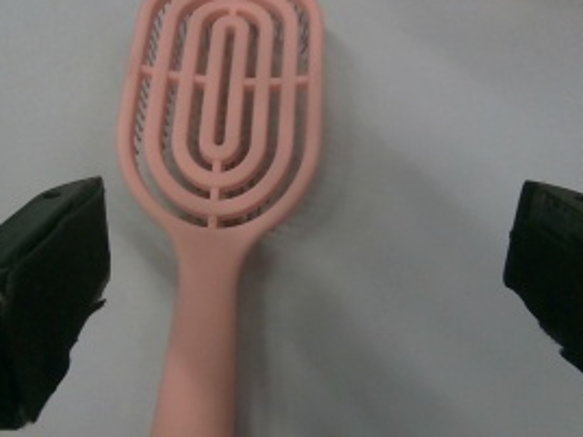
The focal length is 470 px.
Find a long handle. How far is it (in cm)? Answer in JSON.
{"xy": [193, 412], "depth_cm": 13.7}
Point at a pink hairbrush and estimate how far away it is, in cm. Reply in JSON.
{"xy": [224, 94], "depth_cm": 17.8}
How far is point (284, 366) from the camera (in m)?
0.172
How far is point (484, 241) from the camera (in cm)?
18.7
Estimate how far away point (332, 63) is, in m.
0.216
